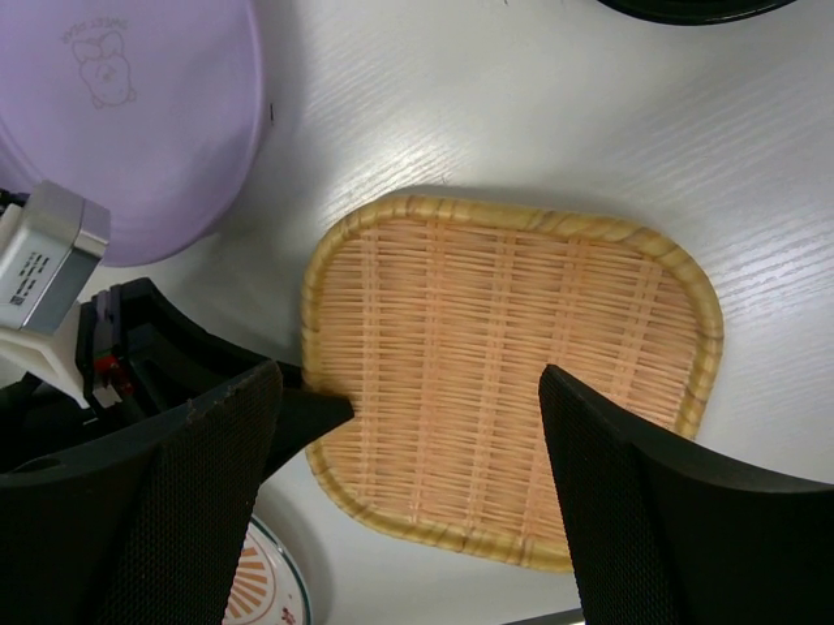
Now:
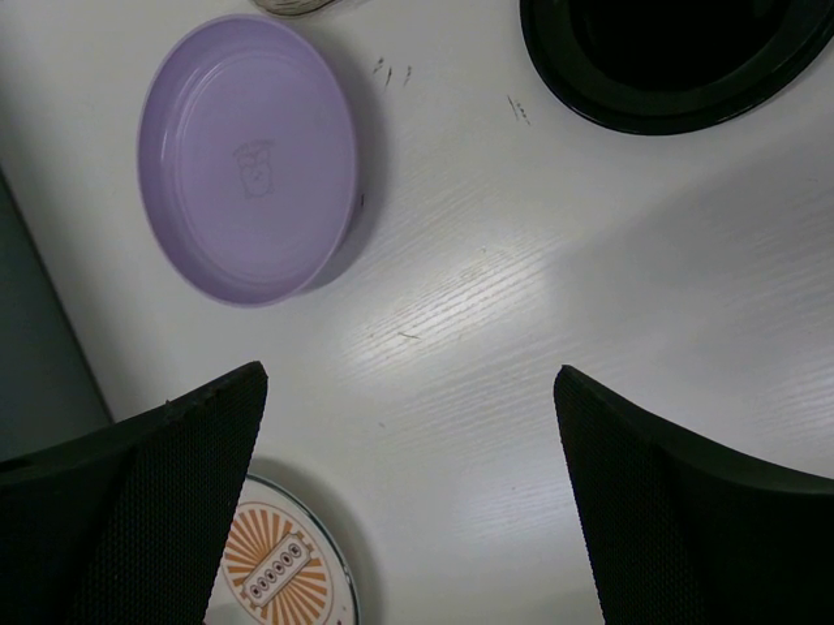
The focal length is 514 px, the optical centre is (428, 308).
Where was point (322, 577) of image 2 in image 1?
[261, 567]
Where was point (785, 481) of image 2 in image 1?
on the gripper
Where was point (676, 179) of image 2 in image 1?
[700, 86]
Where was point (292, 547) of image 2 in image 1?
hidden
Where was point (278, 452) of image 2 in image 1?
hidden
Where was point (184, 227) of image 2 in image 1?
[3, 151]
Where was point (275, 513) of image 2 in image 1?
hidden
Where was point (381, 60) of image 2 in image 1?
out of view
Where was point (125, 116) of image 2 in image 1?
out of view
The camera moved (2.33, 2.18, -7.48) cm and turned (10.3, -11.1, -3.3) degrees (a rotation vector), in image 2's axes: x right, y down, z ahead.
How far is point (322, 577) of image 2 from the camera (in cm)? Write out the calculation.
In image 1: (261, 567)
Lens distortion: small
Corrected for the turn = (261, 567) rotated by (-10.3, 11.1, 3.3) degrees = (336, 671)
Disparity in y = 671 − 577 = 94 px
Pixels from centre = 671 − 308 = 363 px
Depth = (focal length × move down − pixels from centre × move ahead) ÷ disparity = (514 × 2.18 − 363 × (-7.48)) ÷ 94 = (1120.52 − (-2715.24)) ÷ 94 = 3835.76 ÷ 94 = 40.8 cm
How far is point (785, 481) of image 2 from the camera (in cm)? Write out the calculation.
In image 1: it moves with the camera, so can't triangulate
Depth ≈ 6.7 cm
